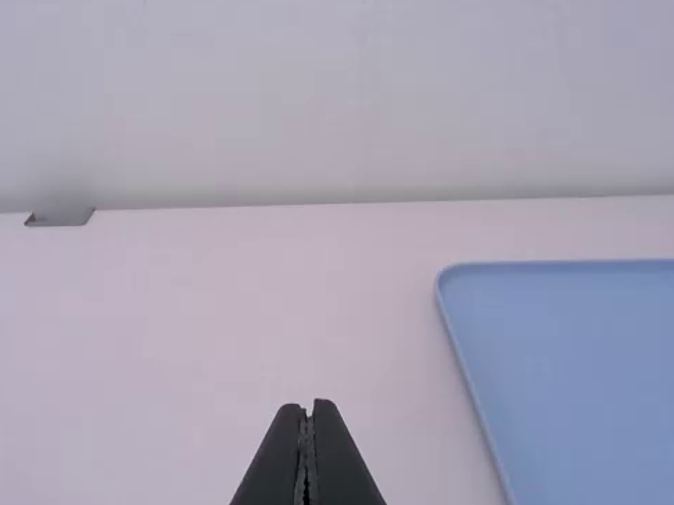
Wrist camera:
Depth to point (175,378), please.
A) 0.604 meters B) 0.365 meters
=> B)
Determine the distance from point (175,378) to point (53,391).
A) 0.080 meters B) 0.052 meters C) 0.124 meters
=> A)
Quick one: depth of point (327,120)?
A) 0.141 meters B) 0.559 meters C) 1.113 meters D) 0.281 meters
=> B)
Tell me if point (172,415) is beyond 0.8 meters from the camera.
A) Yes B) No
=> B)
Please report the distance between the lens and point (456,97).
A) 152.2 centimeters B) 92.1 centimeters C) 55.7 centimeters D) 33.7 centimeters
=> C)
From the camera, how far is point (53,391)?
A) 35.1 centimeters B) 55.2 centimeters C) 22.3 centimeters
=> A)
